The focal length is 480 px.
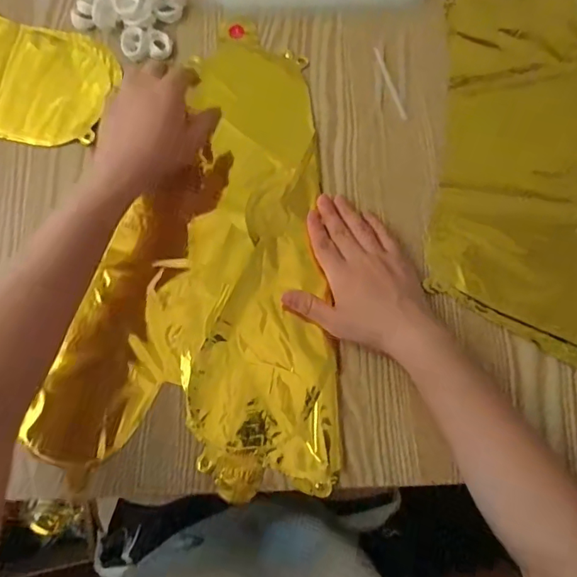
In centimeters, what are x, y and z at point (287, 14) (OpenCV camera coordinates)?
(-0.1, -28.1, 50.4)

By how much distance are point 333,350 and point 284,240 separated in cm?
10.6

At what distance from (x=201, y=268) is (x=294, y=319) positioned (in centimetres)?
9.8

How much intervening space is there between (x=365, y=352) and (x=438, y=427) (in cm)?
8.5

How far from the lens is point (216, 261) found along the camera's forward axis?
1.431 ft

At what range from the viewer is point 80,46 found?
486mm

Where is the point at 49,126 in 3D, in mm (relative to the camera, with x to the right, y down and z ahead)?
(-229, -154, 466)

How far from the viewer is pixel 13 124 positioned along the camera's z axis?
46.5 centimetres

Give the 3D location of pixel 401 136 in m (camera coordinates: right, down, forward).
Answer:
(0.108, -0.144, 0.463)

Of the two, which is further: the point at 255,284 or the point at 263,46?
the point at 263,46

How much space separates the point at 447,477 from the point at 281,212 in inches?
10.46

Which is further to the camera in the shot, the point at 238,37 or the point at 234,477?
the point at 238,37

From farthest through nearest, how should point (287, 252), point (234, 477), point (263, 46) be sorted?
point (263, 46) → point (287, 252) → point (234, 477)

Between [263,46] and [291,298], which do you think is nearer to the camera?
[291,298]

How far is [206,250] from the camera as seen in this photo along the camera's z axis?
1.445 ft

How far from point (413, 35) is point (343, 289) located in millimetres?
279

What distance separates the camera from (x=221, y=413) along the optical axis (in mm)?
401

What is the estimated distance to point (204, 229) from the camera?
44.7 centimetres

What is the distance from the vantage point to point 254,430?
1.304 feet

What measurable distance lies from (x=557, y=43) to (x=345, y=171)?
27.2 centimetres

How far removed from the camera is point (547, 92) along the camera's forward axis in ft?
1.644

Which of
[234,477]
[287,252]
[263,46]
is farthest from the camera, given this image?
[263,46]

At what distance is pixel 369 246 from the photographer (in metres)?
0.416
